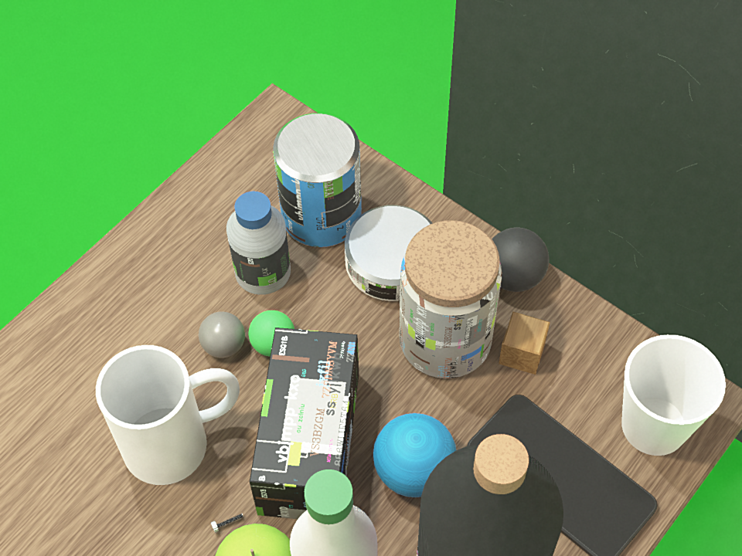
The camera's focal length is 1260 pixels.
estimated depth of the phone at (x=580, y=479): 102.3 cm.
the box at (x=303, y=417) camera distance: 98.3 cm.
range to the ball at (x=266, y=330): 106.3 cm.
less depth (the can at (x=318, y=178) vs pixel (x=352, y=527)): Pixel (x=352, y=527).
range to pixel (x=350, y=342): 101.7 cm.
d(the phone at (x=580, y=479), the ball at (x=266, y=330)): 28.7 cm.
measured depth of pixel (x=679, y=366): 102.4 cm.
